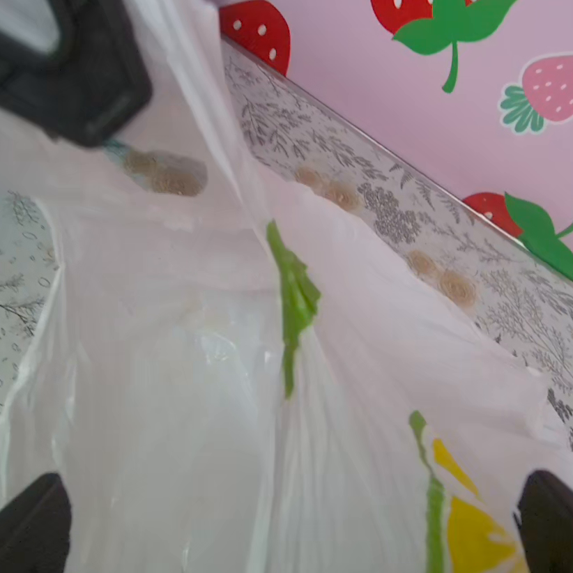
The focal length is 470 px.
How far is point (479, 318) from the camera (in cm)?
44.6
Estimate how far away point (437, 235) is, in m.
0.506
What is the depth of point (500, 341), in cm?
43.5
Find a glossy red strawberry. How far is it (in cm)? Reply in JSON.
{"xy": [254, 23], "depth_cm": 65.1}
